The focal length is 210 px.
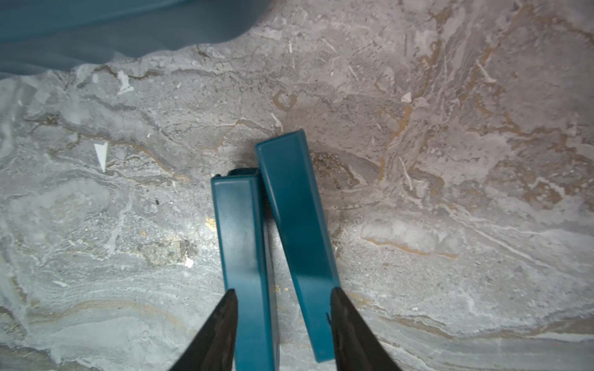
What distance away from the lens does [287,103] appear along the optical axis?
5.16 inches

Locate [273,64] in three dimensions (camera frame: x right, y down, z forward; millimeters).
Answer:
(-8, -67, 126)

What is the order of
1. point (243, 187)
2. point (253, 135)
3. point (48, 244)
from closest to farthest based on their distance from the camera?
point (243, 187) → point (253, 135) → point (48, 244)

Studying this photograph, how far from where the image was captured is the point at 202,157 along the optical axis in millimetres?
142

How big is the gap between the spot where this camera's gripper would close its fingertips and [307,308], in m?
0.037

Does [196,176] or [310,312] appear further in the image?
[196,176]

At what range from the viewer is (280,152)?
10.8 centimetres

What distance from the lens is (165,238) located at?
0.156 meters

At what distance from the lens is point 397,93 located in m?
0.127

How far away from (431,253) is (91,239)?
25.2 centimetres

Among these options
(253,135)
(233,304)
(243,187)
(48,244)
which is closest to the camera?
(233,304)

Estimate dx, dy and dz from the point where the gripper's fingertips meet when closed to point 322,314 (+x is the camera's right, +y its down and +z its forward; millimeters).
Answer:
(21, 23, 29)

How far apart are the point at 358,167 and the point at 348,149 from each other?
1.3 centimetres

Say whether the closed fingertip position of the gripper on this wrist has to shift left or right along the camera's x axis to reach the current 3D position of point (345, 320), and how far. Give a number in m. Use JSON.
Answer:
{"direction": "right", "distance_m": 0.021}

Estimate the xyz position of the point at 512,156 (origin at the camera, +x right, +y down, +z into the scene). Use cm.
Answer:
(14.2, -1.5, 13.0)

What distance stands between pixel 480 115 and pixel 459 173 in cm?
3.4

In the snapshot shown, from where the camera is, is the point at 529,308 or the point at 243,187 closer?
the point at 243,187

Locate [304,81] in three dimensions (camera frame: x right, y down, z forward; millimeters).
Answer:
(11, -58, 127)

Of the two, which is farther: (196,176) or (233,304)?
(196,176)

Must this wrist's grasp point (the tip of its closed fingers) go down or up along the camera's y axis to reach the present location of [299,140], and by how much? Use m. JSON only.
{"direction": "up", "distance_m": 0.071}

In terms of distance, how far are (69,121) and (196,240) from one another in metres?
0.116

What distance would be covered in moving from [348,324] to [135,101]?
6.60 inches

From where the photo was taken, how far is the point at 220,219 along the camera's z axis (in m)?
0.117

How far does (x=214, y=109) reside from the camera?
135 millimetres

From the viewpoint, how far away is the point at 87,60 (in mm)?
132

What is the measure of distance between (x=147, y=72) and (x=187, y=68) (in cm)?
2.6

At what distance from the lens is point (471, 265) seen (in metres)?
0.144
